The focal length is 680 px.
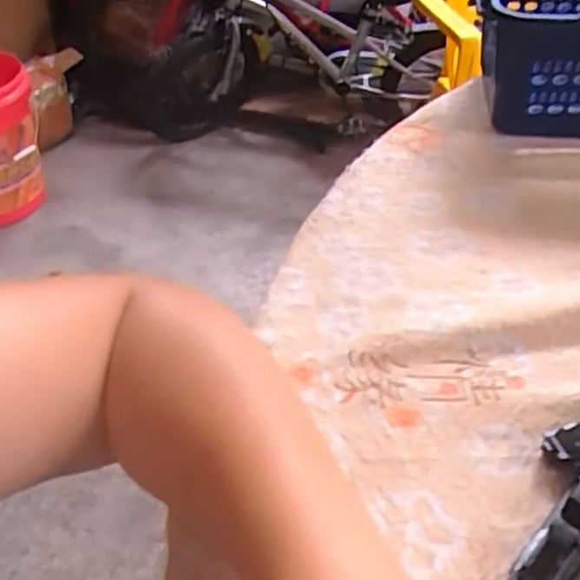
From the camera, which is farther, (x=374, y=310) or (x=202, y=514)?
(x=374, y=310)

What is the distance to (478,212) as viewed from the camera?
45.9 cm

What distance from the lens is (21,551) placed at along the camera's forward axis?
109.2 centimetres

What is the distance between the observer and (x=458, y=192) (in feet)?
1.556

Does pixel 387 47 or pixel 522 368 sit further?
pixel 387 47

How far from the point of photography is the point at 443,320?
376 mm

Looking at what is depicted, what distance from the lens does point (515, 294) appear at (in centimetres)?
39.1

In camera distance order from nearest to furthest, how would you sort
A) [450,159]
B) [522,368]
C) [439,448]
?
[439,448] → [522,368] → [450,159]

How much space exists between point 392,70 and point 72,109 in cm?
89.6

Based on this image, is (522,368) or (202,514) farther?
(522,368)

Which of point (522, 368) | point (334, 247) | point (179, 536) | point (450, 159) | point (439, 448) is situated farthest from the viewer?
point (450, 159)

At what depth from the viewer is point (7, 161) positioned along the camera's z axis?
150.0 cm

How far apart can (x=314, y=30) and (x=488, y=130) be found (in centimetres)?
150.0

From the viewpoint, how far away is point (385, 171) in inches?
19.46

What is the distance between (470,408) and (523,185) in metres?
0.213

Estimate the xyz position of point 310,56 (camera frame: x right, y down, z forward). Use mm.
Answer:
(58, -655, 1855)

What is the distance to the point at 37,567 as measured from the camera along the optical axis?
1066 mm

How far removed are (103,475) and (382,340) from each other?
917 millimetres

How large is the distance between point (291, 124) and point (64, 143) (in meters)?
0.651

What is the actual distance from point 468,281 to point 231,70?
4.774 ft

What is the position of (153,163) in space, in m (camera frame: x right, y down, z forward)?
(-0.381, -0.358, 1.896)

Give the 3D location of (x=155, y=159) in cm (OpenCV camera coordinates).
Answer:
(-37.2, -36.4, 187.6)

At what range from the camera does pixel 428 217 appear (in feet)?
1.486
